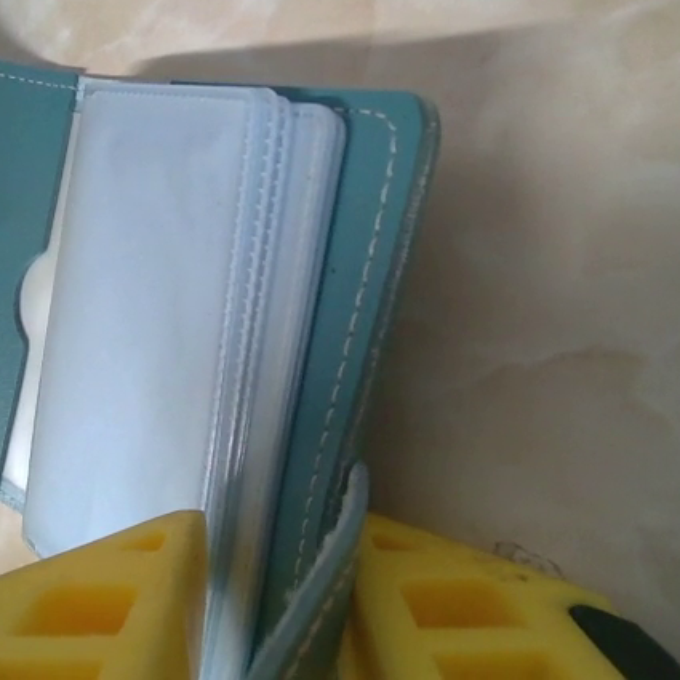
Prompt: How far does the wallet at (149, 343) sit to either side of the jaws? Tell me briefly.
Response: 0.8 inches to the left, roughly.

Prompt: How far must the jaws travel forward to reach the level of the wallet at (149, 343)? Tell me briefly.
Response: Looks like 1.1 inches.

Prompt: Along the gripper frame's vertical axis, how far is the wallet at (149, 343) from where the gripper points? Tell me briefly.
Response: 0.7 inches up in the wrist view.

